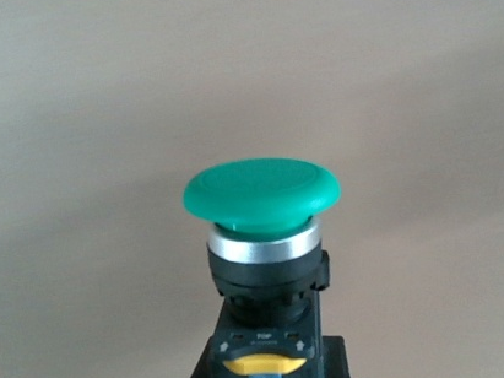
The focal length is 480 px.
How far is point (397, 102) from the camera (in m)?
0.230
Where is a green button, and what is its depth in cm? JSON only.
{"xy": [263, 196], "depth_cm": 11.2}
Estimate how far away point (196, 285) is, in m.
0.258
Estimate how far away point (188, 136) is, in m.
0.229
